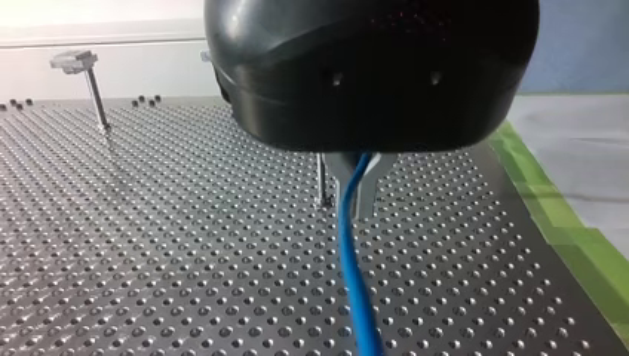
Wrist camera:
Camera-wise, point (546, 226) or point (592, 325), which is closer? Point (592, 325).
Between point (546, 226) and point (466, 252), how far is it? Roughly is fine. Around 4 in.
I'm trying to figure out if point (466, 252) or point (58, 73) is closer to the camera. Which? Point (466, 252).
